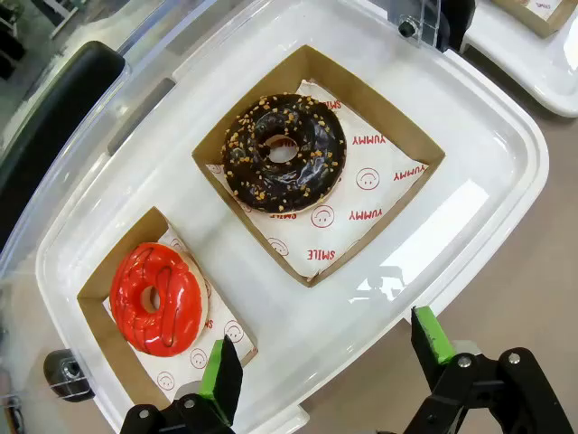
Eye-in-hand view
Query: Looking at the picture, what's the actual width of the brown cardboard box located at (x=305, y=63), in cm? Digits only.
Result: 14.6
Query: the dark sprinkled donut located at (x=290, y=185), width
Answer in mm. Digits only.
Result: 89
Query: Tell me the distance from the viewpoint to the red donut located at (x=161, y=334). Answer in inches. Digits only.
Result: 9.0
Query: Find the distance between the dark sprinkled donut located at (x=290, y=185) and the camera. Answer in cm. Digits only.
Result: 22.0
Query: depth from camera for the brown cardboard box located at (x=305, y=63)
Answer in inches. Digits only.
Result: 9.7
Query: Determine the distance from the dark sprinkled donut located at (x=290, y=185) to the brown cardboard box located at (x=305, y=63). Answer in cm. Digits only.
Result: 10.8
